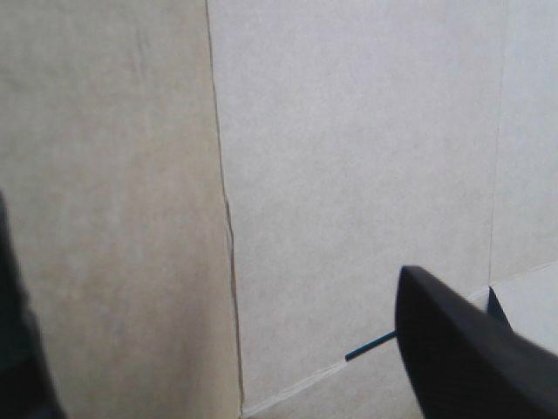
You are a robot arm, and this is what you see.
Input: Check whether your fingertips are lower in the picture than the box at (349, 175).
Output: Yes.
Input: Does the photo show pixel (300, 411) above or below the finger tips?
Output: Pixel (300, 411) appears below the finger tips in the photo.
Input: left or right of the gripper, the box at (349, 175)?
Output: It's right for the box at (349, 175).
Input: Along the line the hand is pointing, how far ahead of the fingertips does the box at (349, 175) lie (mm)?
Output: About 86 mm along the axis.
